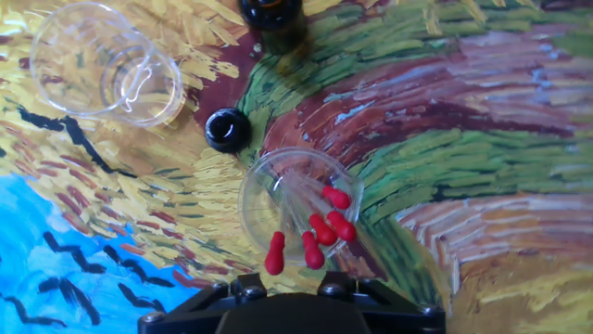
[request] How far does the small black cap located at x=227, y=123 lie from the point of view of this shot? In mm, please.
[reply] 394 millimeters.
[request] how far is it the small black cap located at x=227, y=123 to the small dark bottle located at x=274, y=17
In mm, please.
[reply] 109 millimeters.
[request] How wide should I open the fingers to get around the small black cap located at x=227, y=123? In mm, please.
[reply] 43 millimeters.
